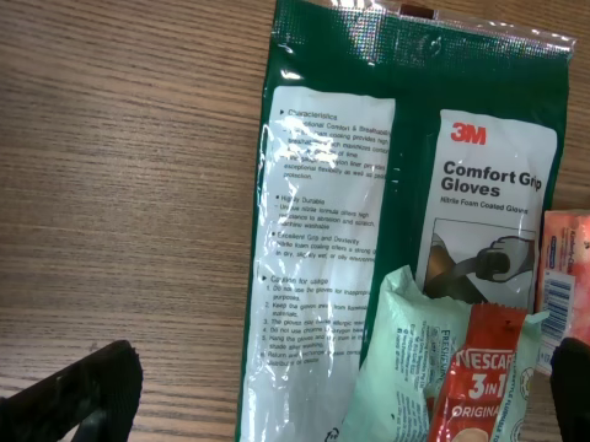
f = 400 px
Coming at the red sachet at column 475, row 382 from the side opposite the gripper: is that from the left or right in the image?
right

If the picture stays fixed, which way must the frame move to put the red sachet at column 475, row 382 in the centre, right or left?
right

